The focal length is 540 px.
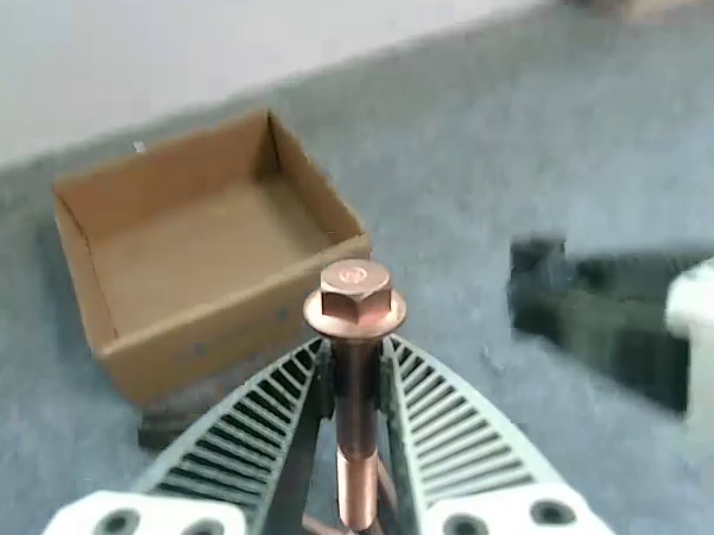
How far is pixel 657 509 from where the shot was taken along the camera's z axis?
9.93 inches

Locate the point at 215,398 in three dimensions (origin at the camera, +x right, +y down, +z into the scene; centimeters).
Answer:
(-7.8, 7.3, 29.6)

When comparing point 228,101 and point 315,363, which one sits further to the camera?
point 228,101

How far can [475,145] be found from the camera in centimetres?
43.7

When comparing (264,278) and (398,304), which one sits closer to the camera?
(398,304)

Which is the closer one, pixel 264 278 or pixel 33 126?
pixel 264 278

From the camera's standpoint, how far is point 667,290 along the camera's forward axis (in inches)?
6.70

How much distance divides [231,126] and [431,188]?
0.152 meters

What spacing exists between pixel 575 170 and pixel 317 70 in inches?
9.93

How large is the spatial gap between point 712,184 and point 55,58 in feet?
1.637

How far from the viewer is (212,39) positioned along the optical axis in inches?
17.57

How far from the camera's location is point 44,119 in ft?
1.404

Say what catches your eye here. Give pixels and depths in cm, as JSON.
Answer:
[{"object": "copper bolt", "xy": [355, 396], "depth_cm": 12.5}]

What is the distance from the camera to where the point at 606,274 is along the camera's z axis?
0.181m

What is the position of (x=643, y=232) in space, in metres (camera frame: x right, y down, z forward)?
(0.197, -0.024, 0.370)

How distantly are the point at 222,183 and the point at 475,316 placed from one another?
0.675 feet

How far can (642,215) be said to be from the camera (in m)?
0.381

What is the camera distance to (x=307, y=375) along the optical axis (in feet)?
0.382
